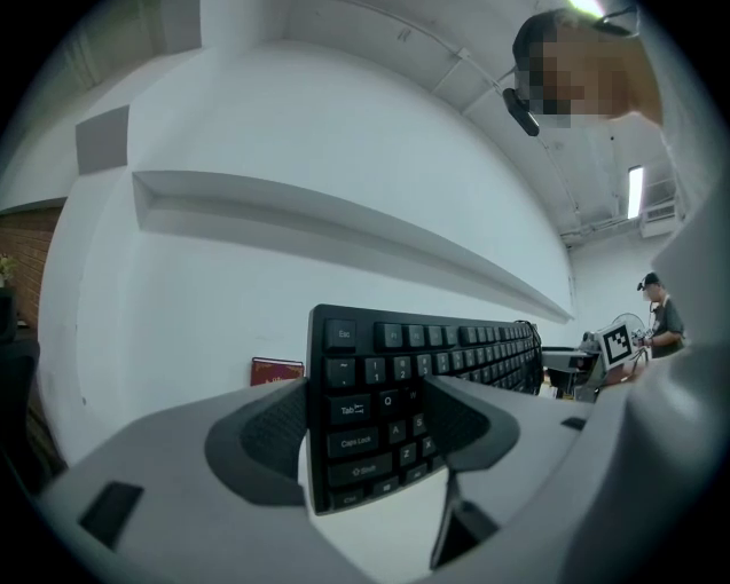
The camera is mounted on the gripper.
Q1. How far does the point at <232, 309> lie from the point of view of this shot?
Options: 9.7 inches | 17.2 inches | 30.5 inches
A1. 17.2 inches

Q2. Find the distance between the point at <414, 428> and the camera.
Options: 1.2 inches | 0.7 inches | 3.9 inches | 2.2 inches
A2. 3.9 inches

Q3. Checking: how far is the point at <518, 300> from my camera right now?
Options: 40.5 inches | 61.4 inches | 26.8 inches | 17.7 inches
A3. 40.5 inches

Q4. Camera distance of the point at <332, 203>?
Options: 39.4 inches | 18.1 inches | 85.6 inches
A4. 18.1 inches

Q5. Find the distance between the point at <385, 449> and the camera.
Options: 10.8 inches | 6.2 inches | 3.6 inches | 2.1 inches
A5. 3.6 inches

